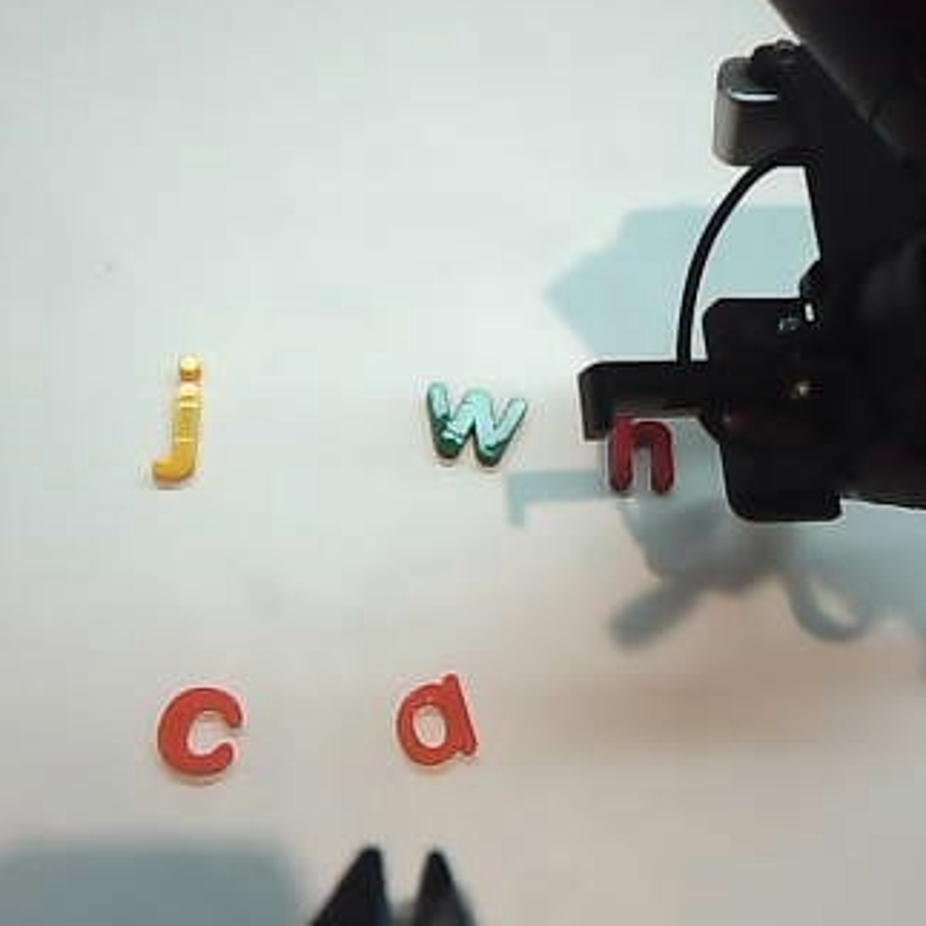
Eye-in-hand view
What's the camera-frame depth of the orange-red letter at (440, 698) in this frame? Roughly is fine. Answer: about 38 cm
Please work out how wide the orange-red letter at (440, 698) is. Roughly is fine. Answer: about 2 cm
